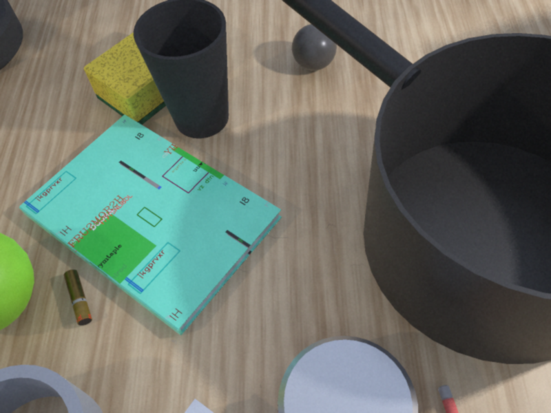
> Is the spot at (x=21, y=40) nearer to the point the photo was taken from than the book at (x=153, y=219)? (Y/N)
N
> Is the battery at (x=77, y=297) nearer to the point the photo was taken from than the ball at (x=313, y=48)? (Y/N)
Y
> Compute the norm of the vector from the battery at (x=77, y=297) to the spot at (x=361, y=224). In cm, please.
About 22.4cm apart.
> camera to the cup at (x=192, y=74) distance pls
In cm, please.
It's 41.3cm away.
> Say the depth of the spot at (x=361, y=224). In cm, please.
Depth: 43.2cm.
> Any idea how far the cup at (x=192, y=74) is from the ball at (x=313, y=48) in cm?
About 13.4cm apart.
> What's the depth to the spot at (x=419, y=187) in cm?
Around 44.3cm.
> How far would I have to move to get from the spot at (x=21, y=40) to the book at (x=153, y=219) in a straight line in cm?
Around 28.5cm, point to point.
